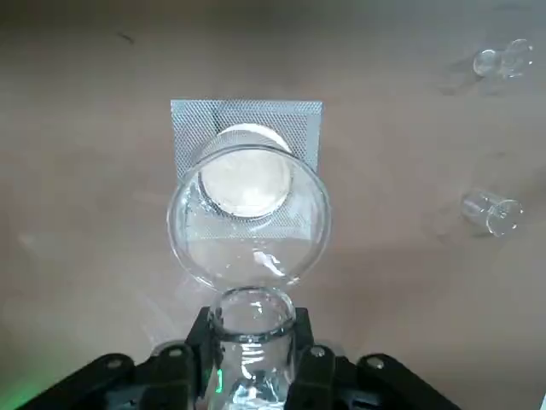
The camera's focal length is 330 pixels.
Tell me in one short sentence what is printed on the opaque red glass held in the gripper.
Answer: The glass in the gripper isn't opaque red; it is clear and has no visible print.
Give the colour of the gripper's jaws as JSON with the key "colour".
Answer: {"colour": "black"}
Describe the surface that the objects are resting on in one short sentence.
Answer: The objects rest on a smooth, plain brownish-grey surface.
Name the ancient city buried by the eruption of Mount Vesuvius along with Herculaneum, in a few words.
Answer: Pompeii
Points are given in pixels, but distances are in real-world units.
What distance is there between the spot at pixel column 318, row 383 and the spot at pixel column 192, row 348? Round it. Don't use digits.
Answer: five centimetres
